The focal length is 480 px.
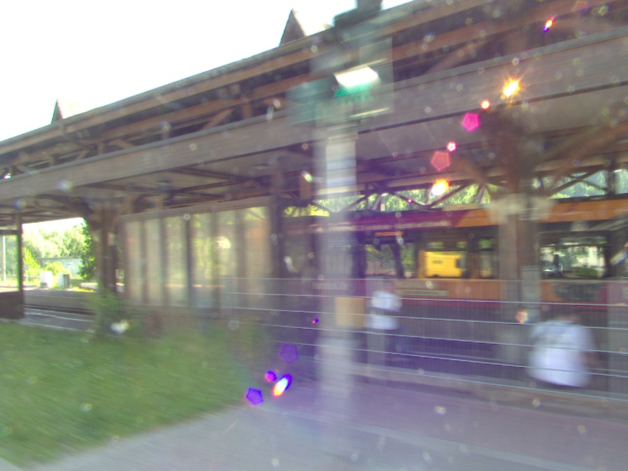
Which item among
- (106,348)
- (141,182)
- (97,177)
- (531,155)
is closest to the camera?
(531,155)

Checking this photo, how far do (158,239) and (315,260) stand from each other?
361 centimetres

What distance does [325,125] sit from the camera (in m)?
3.05

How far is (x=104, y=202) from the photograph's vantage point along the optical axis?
482 inches

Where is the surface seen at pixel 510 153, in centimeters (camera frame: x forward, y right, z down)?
(558, 237, -96)

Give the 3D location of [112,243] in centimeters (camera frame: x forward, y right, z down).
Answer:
(1211, -487, 20)

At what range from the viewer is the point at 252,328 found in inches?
243

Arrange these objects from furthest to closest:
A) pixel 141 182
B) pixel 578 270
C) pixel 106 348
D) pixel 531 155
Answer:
1. pixel 578 270
2. pixel 141 182
3. pixel 106 348
4. pixel 531 155

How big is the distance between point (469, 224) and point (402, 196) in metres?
8.28

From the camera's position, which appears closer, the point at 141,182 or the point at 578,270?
the point at 141,182

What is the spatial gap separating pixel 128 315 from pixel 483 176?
18.5 feet

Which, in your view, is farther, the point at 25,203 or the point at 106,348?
the point at 25,203

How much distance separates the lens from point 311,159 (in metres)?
7.33

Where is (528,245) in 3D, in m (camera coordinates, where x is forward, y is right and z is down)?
(6.05, 2.84, 0.13)

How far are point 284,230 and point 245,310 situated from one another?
126cm

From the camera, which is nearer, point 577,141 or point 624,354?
point 577,141

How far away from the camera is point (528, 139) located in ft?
19.6

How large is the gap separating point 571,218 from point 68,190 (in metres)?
12.3

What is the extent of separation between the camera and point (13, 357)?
22.6ft

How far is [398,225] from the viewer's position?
15773mm

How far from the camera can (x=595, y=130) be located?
4.92 metres

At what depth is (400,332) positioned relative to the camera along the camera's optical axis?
23.2 ft

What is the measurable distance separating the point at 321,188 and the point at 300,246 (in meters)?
2.83
